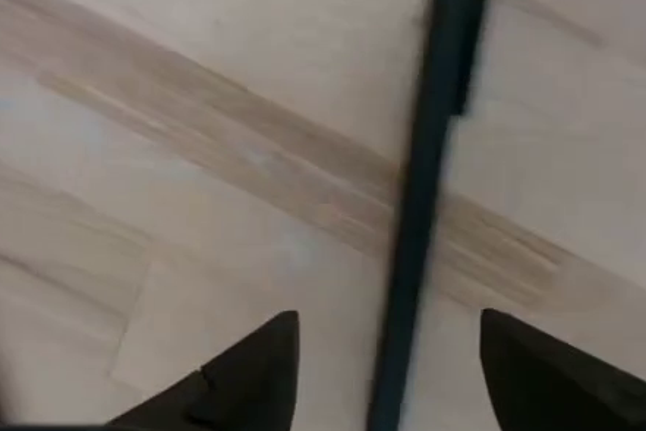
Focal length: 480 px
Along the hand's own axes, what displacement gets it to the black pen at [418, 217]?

0.8 cm right, 2.2 cm up, 1.5 cm forward

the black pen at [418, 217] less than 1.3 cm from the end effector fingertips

No

